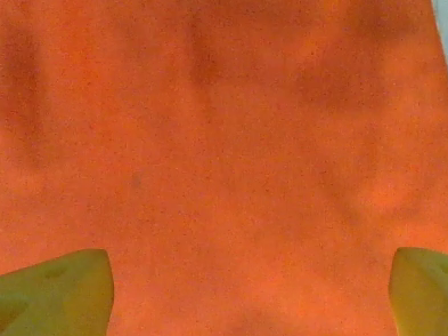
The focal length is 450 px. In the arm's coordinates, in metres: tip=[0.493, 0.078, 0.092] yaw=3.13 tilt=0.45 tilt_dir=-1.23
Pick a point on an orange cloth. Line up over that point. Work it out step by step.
Orange cloth: at (159, 52)
Going straight down, the gripper lands at: (280, 195)
Offset right in the picture ≈ -0.045 m
Offset up in the picture ≈ 0.052 m
Picture right, in the arm's axes = (cos(yaw), sin(yaw)) = (cos(3.13), sin(3.13)) = (-1.000, 0.012)
Picture up, in the arm's axes = (-sin(yaw), cos(yaw)) = (-0.012, -1.000)
Move = offset right * picture right + offset up * picture up = -0.045 * (-1.000, 0.012) + 0.052 * (-0.012, -1.000) = (0.044, -0.053) m
New position = tip + move = (0.493, 0.078) + (0.044, -0.053) = (0.537, 0.025) m
Distance to move = sqrt(0.044^2 + (-0.053)^2) = 0.069 m
Lined up already (within 0.02 m)? 0.069 >= 0.02, so no
